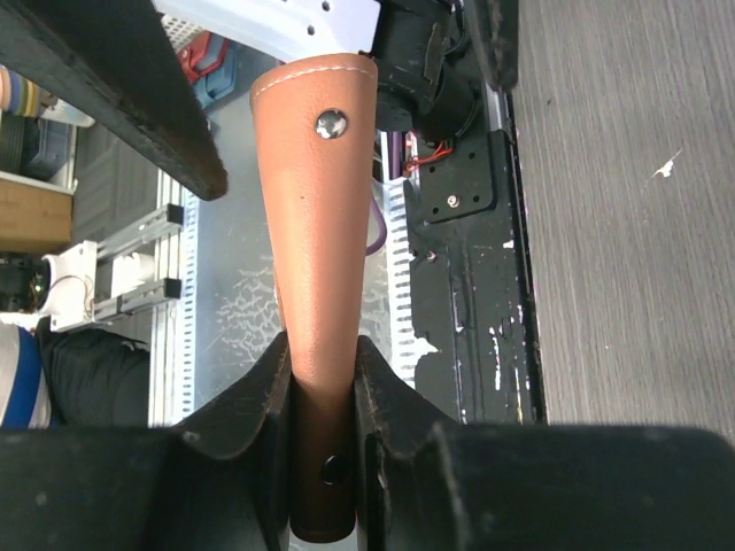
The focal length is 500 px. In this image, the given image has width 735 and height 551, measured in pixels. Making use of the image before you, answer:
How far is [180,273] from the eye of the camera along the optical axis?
72.9 cm

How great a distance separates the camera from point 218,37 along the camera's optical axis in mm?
686

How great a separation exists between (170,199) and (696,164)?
2.284 ft

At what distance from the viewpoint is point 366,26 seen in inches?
13.11

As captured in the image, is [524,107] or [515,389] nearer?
[515,389]

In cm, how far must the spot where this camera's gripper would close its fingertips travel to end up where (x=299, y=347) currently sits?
4.5

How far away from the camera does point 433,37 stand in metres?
0.356

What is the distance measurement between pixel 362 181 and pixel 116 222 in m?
3.105

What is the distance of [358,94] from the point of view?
10.6 cm

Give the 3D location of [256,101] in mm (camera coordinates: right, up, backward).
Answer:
(-25, 40, -112)

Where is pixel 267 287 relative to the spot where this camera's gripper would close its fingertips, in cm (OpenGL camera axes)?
(-10.9, 0.5, -44.8)

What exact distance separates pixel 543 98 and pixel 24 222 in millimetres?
3569

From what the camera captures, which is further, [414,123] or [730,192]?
[414,123]

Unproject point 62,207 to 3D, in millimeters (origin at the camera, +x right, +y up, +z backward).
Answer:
(-2101, 472, -3267)

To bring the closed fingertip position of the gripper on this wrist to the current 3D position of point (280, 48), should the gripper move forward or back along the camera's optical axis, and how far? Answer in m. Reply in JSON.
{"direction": "forward", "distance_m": 0.176}

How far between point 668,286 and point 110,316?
78.7 cm

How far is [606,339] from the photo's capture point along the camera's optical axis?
0.361 m

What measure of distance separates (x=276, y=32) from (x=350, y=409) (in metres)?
0.283

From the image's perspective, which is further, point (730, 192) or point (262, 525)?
point (730, 192)

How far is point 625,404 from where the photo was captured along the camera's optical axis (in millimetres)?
348

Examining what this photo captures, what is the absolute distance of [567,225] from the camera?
38.9 cm

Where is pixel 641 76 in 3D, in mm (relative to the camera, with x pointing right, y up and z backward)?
(197, 144, -372)

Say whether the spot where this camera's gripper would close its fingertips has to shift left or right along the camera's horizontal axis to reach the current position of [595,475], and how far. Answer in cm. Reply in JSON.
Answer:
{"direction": "right", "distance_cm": 2.8}

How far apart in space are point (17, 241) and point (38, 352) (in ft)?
8.929

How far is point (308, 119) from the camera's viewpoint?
0.104 metres

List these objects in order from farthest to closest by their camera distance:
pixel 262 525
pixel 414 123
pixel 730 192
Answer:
1. pixel 414 123
2. pixel 730 192
3. pixel 262 525

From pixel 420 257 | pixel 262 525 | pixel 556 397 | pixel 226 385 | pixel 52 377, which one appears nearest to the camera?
pixel 262 525
